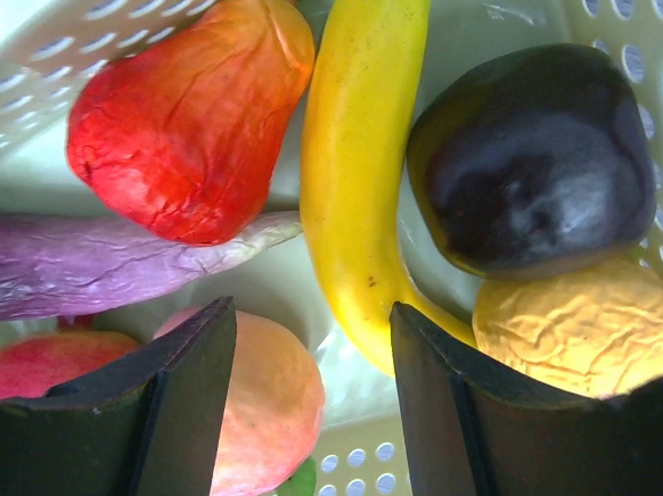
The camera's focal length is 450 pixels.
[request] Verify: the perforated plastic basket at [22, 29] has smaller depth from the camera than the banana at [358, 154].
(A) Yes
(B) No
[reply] (A)
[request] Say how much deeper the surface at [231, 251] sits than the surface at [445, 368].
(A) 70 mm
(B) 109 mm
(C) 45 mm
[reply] (A)
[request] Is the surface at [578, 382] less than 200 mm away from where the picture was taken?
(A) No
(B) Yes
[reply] (B)
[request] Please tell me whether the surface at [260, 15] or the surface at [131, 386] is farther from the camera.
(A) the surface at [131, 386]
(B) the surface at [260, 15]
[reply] (B)
